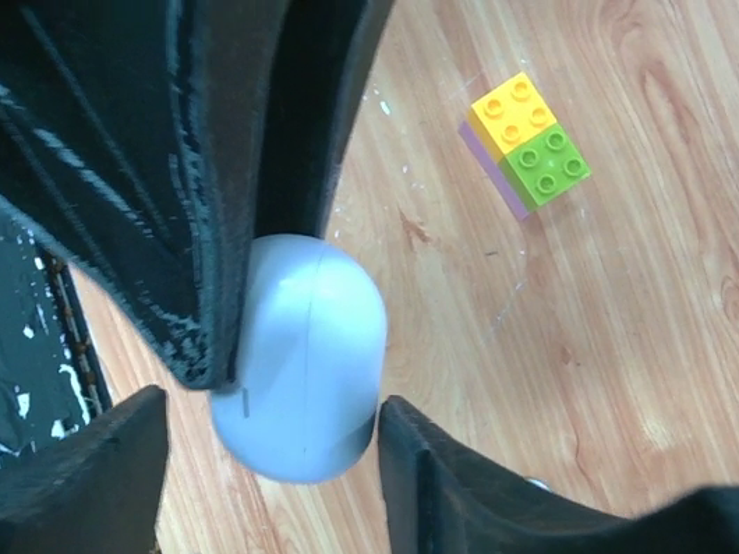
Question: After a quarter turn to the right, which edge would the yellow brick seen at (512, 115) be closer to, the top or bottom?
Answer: Bottom.

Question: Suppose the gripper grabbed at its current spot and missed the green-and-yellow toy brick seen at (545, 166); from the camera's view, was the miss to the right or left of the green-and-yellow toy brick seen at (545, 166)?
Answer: Left.

